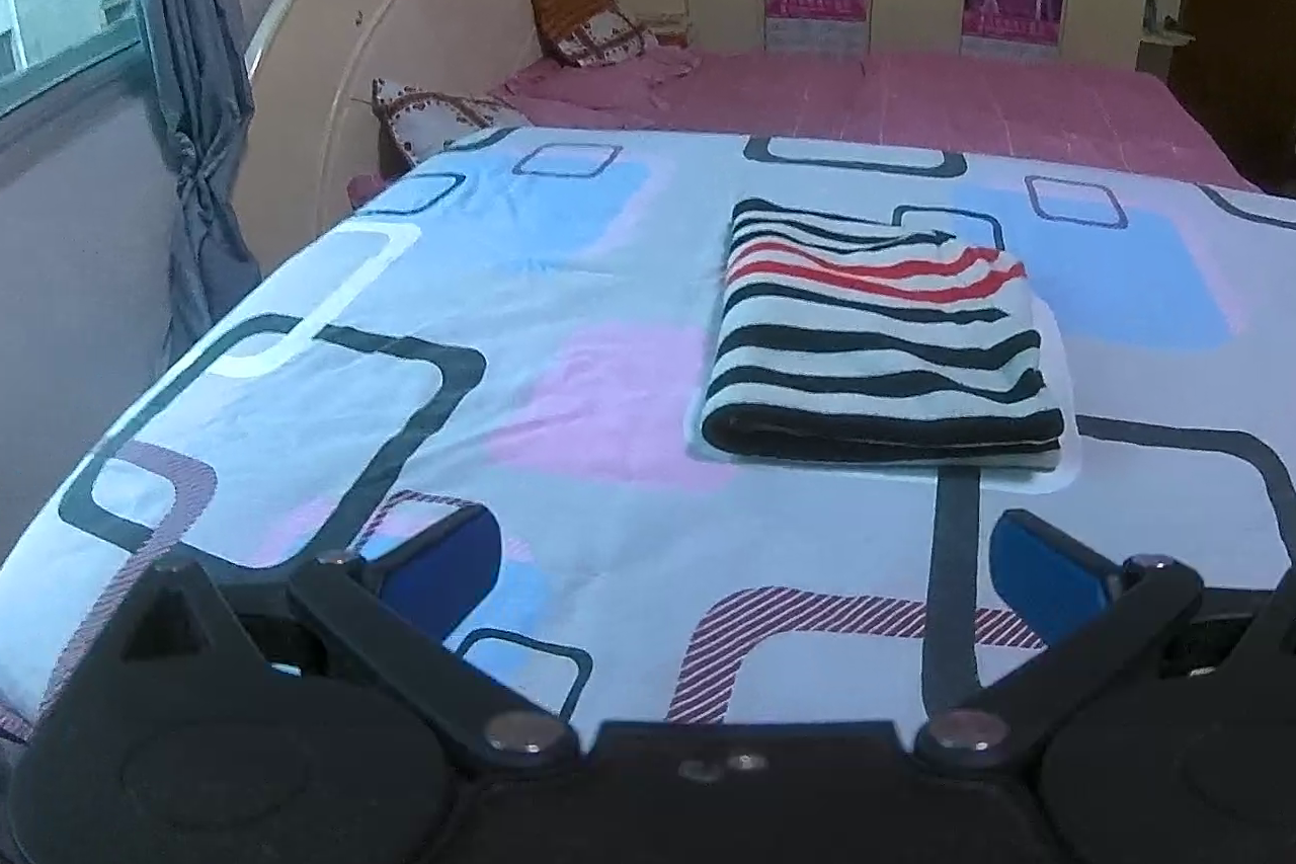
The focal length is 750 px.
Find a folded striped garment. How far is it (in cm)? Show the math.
Position in the image: (884, 346)
Edges: (716, 323), (1053, 379)
Apparent span = sqrt((1053 - 716)**2 + (379 - 323)**2) = 342 px
Physical span ~ 20.9 cm
Depth = focal length * physical span / apparent span = 750 * 20.9 / 342 = 45.8 cm
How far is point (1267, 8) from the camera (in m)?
2.629
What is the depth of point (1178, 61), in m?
2.856
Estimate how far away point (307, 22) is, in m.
1.046
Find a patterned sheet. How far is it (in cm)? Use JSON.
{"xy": [311, 417], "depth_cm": 44.2}
